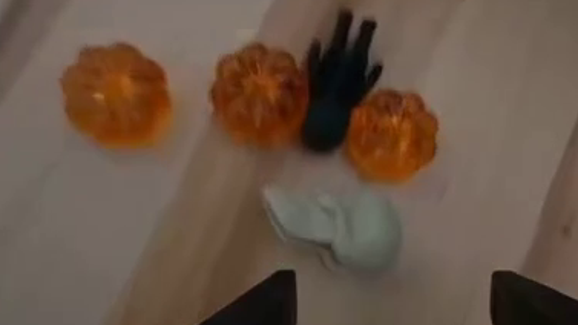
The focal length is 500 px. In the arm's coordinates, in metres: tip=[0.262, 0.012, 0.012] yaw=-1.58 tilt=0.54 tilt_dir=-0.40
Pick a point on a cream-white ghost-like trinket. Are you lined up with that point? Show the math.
Cream-white ghost-like trinket: at (348, 224)
Spot straight below the gripper: (380, 295)
Gap right in the image: about -0.008 m
Gap up in the image: about 0.019 m
Image right, in the arm's axes = (cos(yaw), sin(yaw)) = (cos(-1.58), sin(-1.58)) = (-0.009, -1.000)
Image up, in the arm's axes = (-sin(yaw), cos(yaw)) = (1.000, -0.009)
Move = gap right * image right + gap up * image up = -0.008 * (-0.009, -1.000) + 0.019 * (1.000, -0.009) = (0.019, 0.008) m
Goal = tip + move = (0.262, 0.012) + (0.019, 0.008) = (0.281, 0.020) m
Distance to move = sqrt(0.019^2 + 0.008^2) = 0.021 m
Lined up (within 0.02 m)? 0.021 >= 0.02, so no
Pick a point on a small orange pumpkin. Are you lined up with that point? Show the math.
Small orange pumpkin: at (393, 131)
Spot straight below the gripper: (380, 295)
Gap right in the image: about 0.001 m
Gap up in the image: about 0.041 m
Image right, in the arm's axes = (cos(yaw), sin(yaw)) = (cos(-1.58), sin(-1.58)) = (-0.009, -1.000)
Image up, in the arm's axes = (-sin(yaw), cos(yaw)) = (1.000, -0.009)
Move = gap right * image right + gap up * image up = 0.001 * (-0.009, -1.000) + 0.041 * (1.000, -0.009) = (0.041, -0.001) m
Goal = tip + move = (0.262, 0.012) + (0.041, -0.001) = (0.303, 0.011) m
Distance to move = sqrt(0.041^2 + (-0.001)^2) = 0.041 m
Lined up (within 0.02 m)? 0.041 >= 0.02, so no
